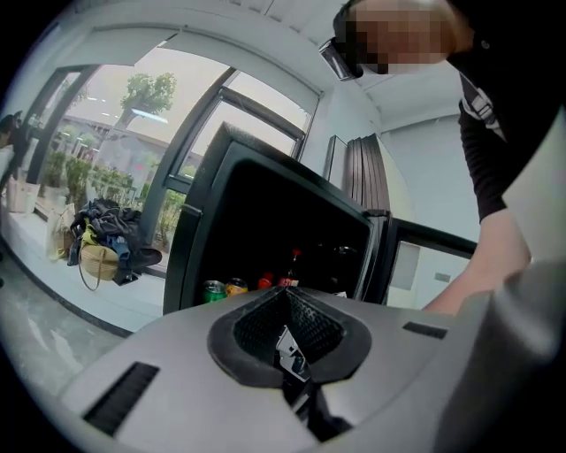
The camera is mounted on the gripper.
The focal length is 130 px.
Prompt: What is the Euclidean distance between the spot at [180, 307] and the spot at [167, 248] in meters? Leave out the unit.
Response: 0.929

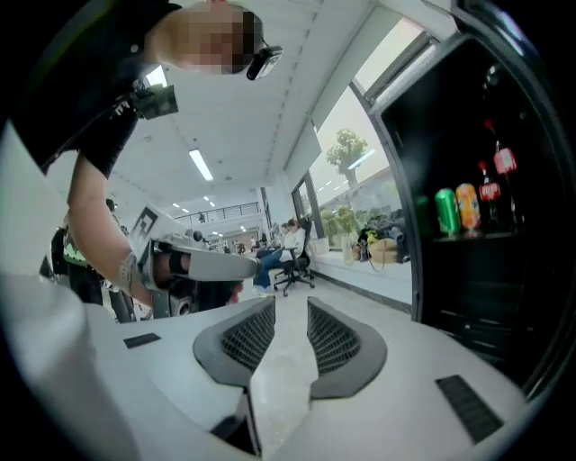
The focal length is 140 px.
Prompt: What is the Euclidean distance between the spot at [175, 170] and the spot at [392, 234] in meters? Leave out the unit.
Response: 4.074

